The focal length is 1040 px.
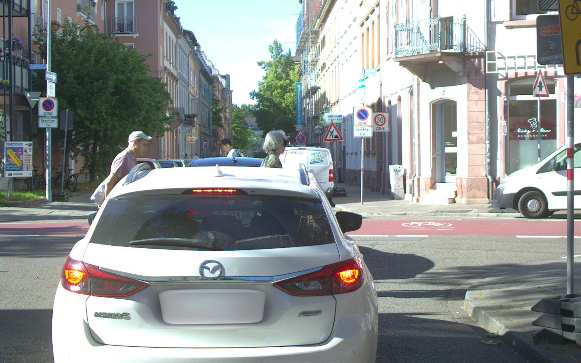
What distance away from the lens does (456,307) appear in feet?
34.7

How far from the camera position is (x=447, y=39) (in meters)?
30.4

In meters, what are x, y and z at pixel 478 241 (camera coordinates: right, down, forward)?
(3.24, 1.08, 17.63)

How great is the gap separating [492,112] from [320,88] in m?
44.8

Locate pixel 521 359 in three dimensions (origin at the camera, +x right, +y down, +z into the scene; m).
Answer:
(1.81, 1.40, 8.06)

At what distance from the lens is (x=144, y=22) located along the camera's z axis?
2700 inches

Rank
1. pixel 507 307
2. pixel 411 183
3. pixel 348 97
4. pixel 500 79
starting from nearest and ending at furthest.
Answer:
1. pixel 507 307
2. pixel 500 79
3. pixel 411 183
4. pixel 348 97

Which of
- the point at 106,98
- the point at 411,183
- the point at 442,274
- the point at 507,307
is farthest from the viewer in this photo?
the point at 106,98

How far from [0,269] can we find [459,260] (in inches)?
248

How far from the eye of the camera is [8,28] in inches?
1588

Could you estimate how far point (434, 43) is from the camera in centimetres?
3039

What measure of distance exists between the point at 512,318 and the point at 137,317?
494cm

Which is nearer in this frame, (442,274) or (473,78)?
(442,274)

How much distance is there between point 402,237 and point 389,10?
2275 cm

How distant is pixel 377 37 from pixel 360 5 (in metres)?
8.21

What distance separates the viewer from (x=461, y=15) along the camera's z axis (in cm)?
2994

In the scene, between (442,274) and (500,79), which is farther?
(500,79)

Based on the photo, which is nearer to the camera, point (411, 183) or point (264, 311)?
point (264, 311)

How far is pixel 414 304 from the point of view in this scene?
418 inches

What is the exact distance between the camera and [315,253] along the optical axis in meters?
5.35

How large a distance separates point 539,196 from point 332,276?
19.1 m

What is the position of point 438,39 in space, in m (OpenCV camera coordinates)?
(4.39, -4.02, 30.37)

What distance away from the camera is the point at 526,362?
7.93 m
